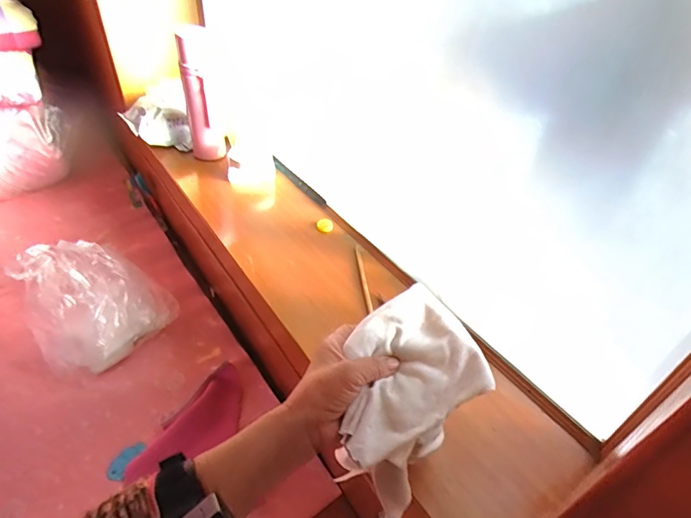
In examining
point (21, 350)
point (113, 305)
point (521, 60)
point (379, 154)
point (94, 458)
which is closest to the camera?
point (94, 458)

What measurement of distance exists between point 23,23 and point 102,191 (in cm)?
42.9

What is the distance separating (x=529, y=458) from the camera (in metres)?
0.499

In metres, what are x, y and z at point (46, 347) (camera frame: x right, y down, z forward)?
(-0.556, 0.165, 0.796)

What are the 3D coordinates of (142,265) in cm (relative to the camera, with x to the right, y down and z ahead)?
(-53.2, 1.6, 111.8)

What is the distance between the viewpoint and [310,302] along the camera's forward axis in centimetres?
66.6

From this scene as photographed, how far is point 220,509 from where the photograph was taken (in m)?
0.299

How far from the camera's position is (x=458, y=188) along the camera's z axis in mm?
1240

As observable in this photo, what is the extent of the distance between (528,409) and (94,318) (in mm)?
709

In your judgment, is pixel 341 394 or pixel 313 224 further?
pixel 313 224

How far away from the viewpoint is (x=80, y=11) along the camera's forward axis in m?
0.958

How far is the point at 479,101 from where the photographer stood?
146.2 cm

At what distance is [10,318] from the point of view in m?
0.919

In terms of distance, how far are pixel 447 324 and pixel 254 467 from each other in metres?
0.221

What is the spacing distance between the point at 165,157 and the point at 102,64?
0.362 meters

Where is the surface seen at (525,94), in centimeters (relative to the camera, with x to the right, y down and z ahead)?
(63.3, -57.6, 149.6)

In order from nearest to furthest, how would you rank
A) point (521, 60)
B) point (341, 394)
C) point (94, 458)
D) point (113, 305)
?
point (341, 394) → point (94, 458) → point (113, 305) → point (521, 60)

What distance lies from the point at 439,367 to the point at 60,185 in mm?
1291

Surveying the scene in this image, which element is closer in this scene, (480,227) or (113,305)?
(113,305)

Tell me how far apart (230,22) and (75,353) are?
83.5 centimetres

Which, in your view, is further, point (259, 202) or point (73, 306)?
point (259, 202)

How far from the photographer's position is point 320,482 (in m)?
0.673

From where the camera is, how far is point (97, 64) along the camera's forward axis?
42.55 inches
